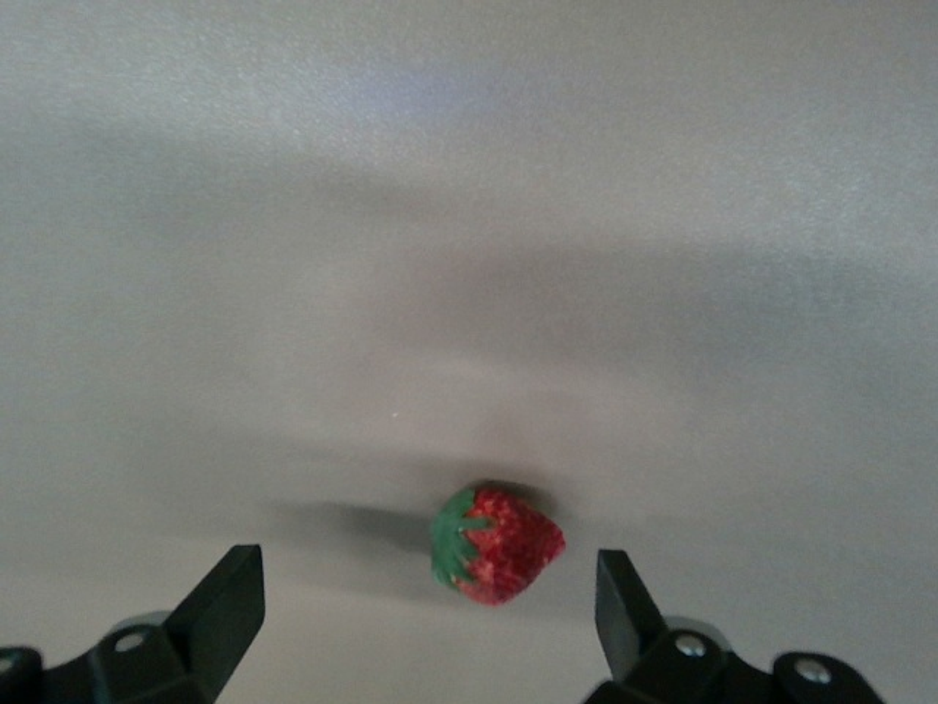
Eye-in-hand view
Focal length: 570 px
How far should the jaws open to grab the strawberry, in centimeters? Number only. 3.1
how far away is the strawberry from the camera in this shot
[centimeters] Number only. 14.8
